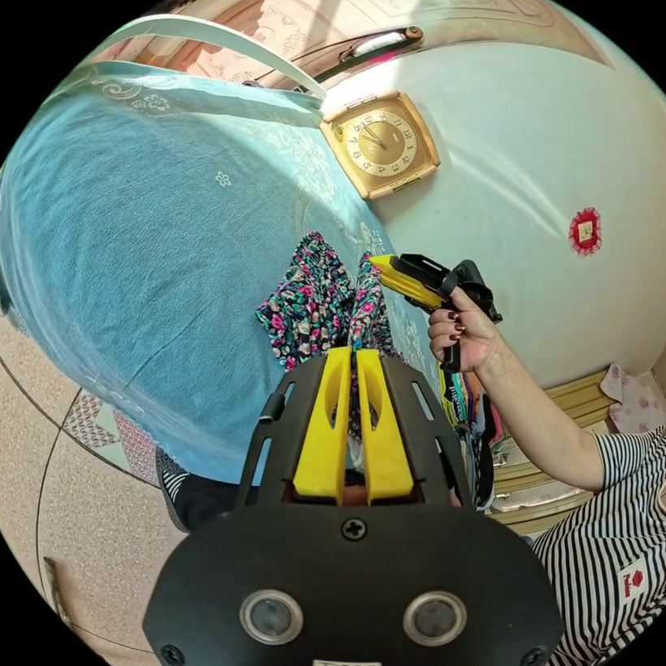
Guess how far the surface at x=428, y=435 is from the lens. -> 7.0cm
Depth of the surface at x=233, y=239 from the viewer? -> 23.7cm
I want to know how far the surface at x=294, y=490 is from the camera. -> 5.9cm
